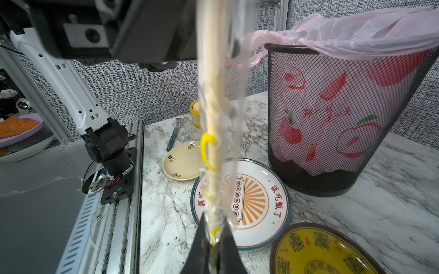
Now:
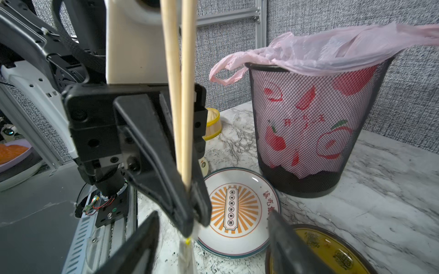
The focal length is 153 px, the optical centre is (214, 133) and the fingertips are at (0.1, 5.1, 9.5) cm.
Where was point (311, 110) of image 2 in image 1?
[337, 101]
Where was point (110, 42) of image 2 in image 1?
out of view
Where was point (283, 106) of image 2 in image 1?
[305, 94]
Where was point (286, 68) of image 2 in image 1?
[316, 49]
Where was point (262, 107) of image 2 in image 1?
[280, 95]
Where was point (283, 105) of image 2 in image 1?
[305, 94]
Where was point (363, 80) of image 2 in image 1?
[407, 68]
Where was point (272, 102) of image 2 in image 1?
[292, 89]
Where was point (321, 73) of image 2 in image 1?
[358, 57]
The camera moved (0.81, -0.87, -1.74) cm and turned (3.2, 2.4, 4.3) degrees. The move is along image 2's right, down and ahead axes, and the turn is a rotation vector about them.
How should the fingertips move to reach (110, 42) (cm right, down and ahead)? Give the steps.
In image 1: out of view, so can't triangulate
Estimated depth ≈ 8.9 cm
Right of the camera ≈ -6.0 cm
Down from the camera ≈ -4.9 cm
Offset = (right, down, depth) − fingertips = (-6.0, -4.9, 8.9) − (0.1, 5.1, 9.5) = (-6.1, -10.0, -0.6) cm
Between the fingers? no
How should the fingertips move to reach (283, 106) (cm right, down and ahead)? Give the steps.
In image 1: (305, 94)
Lens distortion: small
Corrected for the turn = (305, 94) rotated by (-3.2, -2.4, -4.3) degrees = (293, 98)
Shift in x = 293 − 283 = 10 px
Pixels from centre = 293 − 214 = 79 px
Depth = (focal length × move right − pixels from centre × move ahead) / shift = (153 × 0.81 − 79 × (-1.74)) / 10 = (123.93 − (-137.46)) / 10 = 261.39 / 10 = 26.1 cm
Right of the camera ≈ 11.9 cm
Down from the camera ≈ -4.3 cm
Offset = (right, down, depth) − fingertips = (11.9, -4.3, 26.1) − (0.1, 5.1, 9.5) = (11.8, -9.4, 16.6) cm
Between the fingers? no
